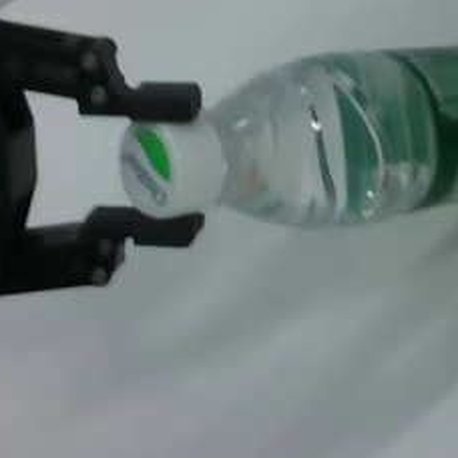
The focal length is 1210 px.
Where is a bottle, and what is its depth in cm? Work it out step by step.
Pixel: (380, 135)
Opposite edges: (333, 52), (352, 224)
Span in pixels = √((352 - 333)² + (224 - 52)²) = 173 px
Real span ≈ 6.2 cm
Distance from the camera = focal length × real span / span in pixels = 1210 × 6.2 / 173 = 43.4 cm
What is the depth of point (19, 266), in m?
0.40
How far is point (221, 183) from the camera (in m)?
0.40
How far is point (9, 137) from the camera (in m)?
0.38
